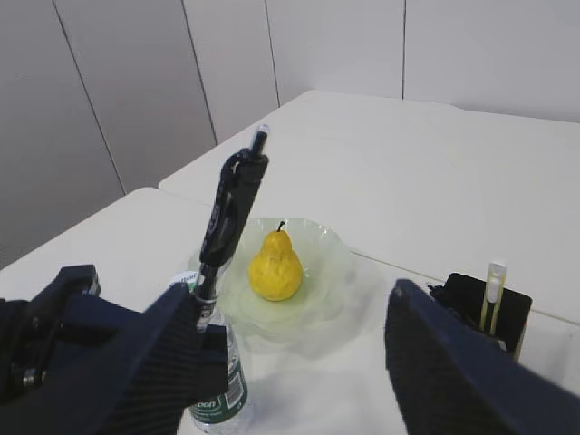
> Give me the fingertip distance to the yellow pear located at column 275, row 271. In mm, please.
450 millimeters
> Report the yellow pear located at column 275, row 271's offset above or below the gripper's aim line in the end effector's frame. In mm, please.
down: 244 millimeters
